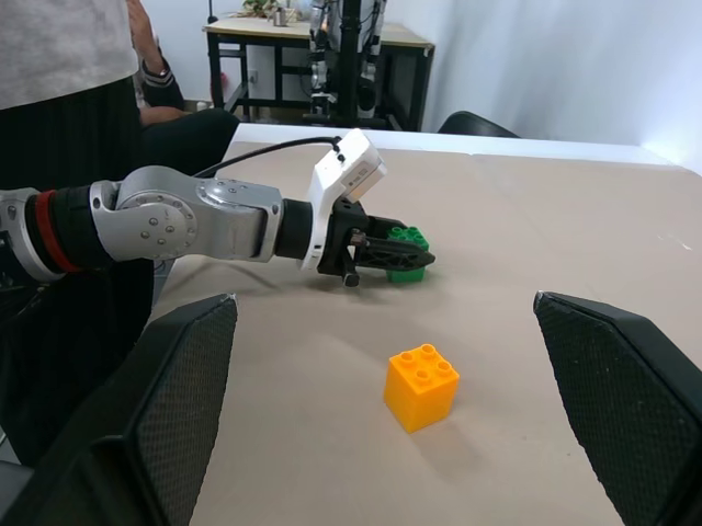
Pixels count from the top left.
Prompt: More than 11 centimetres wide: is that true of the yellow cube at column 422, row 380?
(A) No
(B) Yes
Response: A

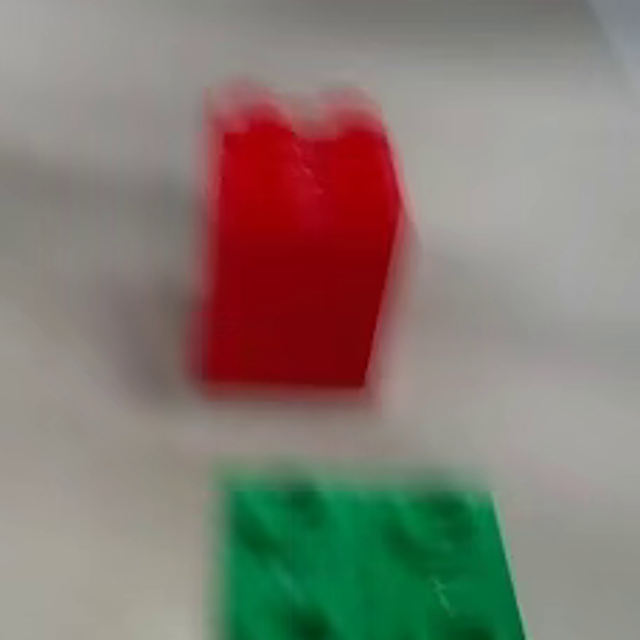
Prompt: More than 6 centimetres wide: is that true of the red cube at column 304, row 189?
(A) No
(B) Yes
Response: A

